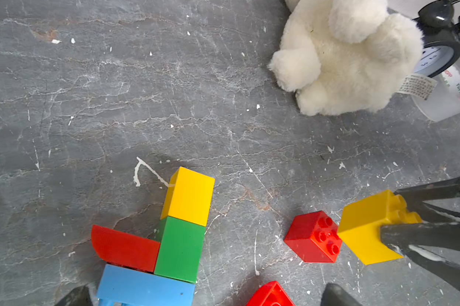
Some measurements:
Which side edge of the image, right or left, would the long blue brick at (153, 293) reach if pushed sideways along the longest route out?

Right.

To set a sponge in the opposite half of the image from the long blue brick at (153, 293), should the robot put it in the left or right half?

Right.

